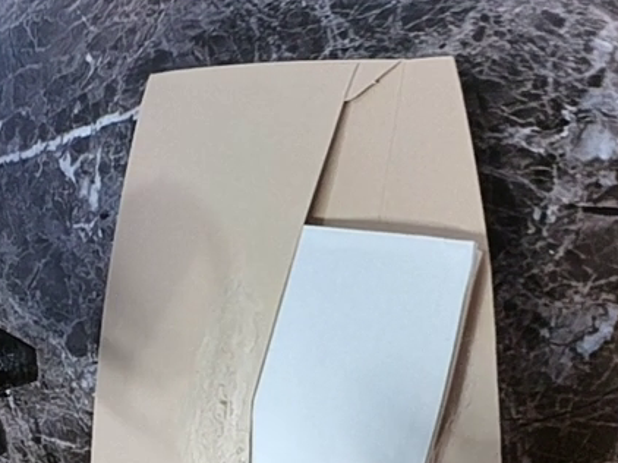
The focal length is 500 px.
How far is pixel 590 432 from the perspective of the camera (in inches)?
4.25

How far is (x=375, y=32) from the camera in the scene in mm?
153

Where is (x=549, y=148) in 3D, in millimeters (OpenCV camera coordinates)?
(64, -23, 123)

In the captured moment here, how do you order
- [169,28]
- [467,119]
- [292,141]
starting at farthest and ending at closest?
1. [169,28]
2. [292,141]
3. [467,119]

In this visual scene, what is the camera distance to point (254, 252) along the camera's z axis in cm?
15.6

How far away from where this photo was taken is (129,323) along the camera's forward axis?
0.185 meters

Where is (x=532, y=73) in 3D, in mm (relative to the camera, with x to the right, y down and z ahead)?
(62, -45, 127)

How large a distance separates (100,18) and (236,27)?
9.8 cm

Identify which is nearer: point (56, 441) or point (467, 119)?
point (467, 119)

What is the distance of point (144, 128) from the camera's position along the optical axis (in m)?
0.195

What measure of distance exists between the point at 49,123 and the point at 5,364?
0.441 feet

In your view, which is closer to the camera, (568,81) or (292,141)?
(568,81)

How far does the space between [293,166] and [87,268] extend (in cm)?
11.2

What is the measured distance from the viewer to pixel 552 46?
0.125 m

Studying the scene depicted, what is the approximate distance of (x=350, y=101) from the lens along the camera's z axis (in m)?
0.148

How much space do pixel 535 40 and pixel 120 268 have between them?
0.169 meters

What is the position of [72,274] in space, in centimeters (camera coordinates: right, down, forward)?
(-10.7, 1.8, 21.0)

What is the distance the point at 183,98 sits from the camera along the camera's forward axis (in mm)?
185

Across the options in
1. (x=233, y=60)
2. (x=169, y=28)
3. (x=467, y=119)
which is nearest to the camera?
(x=467, y=119)

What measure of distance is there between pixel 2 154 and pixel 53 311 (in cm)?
11.4

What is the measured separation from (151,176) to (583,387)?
6.46 inches

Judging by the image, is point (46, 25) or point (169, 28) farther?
point (46, 25)

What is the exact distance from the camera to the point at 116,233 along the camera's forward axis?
0.642ft
